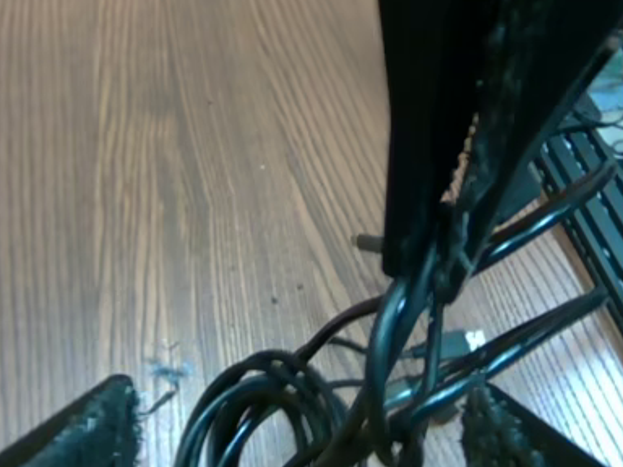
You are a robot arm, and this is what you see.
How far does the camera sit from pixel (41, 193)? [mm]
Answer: 437mm
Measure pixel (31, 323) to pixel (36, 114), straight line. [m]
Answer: 0.208m
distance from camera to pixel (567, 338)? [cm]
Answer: 37.7cm
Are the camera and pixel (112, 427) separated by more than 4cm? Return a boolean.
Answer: true
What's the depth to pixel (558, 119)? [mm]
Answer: 89mm
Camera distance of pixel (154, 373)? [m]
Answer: 0.364m
